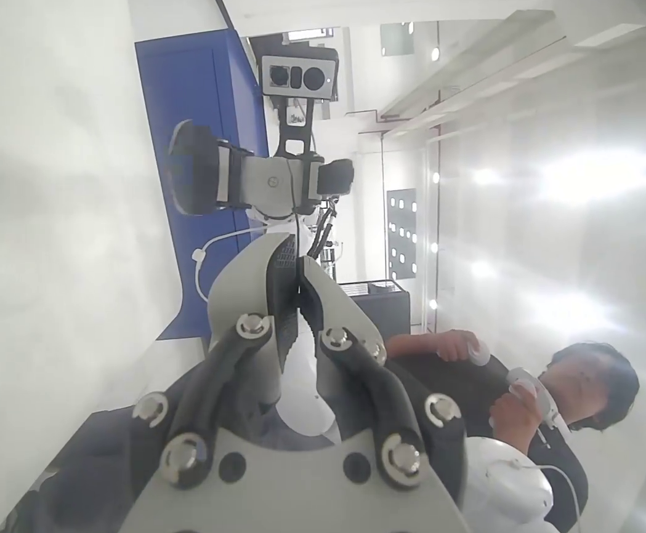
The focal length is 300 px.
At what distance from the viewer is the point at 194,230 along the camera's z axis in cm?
59.7

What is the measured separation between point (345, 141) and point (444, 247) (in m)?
3.28

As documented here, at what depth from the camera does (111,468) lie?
655 millimetres

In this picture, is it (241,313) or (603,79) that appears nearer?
(241,313)

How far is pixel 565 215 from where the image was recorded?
14.056ft

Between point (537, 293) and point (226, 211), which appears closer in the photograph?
point (226, 211)

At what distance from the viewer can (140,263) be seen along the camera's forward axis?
42.0cm

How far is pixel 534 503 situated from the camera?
34.8 cm

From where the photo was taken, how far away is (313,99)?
25.5 cm

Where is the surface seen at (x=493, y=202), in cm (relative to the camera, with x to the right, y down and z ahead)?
(308.7, -116.4, 547.7)

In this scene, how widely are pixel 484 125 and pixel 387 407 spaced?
6724mm

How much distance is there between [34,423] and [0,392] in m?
0.04

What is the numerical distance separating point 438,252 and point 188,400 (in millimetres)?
7525

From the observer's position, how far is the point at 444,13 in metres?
3.93

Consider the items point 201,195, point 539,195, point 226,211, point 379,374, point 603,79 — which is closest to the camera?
point 379,374

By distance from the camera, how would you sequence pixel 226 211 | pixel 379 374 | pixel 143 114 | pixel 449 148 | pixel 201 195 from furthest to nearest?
pixel 449 148 > pixel 226 211 > pixel 143 114 > pixel 201 195 > pixel 379 374

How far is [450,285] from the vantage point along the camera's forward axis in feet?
22.11

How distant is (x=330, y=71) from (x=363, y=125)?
7.11 metres

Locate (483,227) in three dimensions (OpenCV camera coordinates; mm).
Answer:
(3034, -738, 5728)

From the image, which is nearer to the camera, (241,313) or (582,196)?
(241,313)

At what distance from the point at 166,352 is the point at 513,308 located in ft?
17.91

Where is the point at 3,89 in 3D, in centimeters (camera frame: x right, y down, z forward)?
(-28.1, -15.7, 21.4)

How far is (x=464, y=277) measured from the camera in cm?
632.1
